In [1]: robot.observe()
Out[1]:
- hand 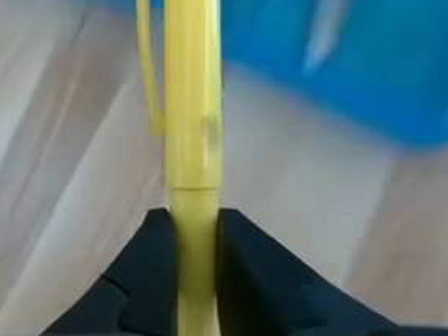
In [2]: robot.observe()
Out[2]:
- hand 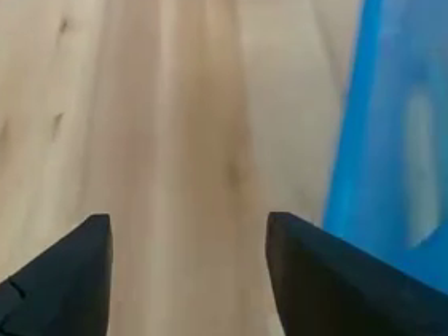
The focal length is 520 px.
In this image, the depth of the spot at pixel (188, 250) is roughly 21 centimetres.
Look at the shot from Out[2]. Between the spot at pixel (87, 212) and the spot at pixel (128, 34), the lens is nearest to the spot at pixel (87, 212).
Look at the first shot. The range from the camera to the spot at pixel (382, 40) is 28 centimetres.
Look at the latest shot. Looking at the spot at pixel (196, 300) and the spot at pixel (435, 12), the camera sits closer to the spot at pixel (196, 300).
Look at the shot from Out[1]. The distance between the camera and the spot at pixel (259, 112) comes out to 26 centimetres.
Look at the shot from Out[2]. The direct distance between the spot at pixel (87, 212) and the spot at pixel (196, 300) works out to 6 centimetres.
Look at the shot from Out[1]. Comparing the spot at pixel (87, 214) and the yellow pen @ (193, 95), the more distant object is the spot at pixel (87, 214).
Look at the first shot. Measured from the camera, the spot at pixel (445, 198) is 27 centimetres away.
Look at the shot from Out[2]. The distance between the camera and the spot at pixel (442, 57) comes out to 27 centimetres.
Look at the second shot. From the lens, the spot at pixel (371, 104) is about 25 centimetres away.
